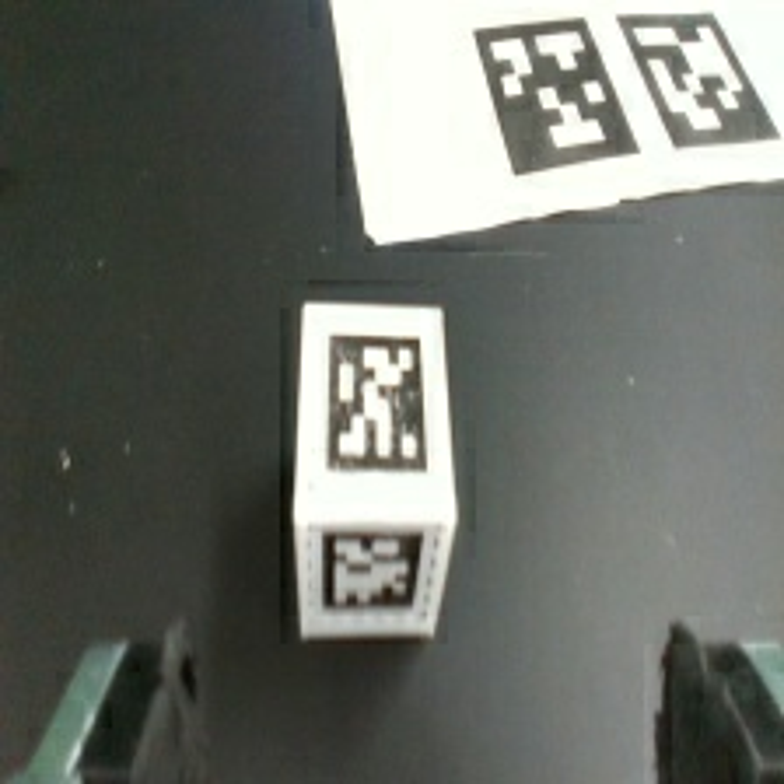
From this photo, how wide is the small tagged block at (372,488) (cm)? Somewhere near 3.0 cm.
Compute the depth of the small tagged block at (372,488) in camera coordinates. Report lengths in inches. The small tagged block at (372,488) sits about 4.1 in away.
